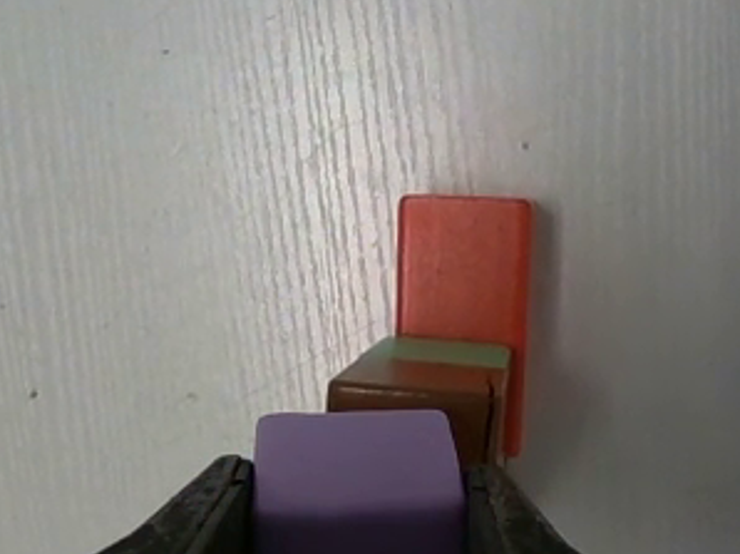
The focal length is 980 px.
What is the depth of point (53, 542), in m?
0.279
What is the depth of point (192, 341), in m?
0.262
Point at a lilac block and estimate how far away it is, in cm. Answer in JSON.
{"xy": [358, 505], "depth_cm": 13.2}
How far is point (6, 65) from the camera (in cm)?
25.7
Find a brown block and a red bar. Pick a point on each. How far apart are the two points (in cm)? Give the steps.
Brown block: pixel (381, 381), depth ~ 16.9 cm
Red bar: pixel (463, 269), depth ~ 21.9 cm
Difference in the image plane ~ 3.0 cm
Depth difference = 21.9 - 16.9 = 5.0 cm
Total distance = sqrt(difference in the image plane**2 + depth difference**2) = sqrt(3.0**2 + 5.0**2) = 5.8 cm
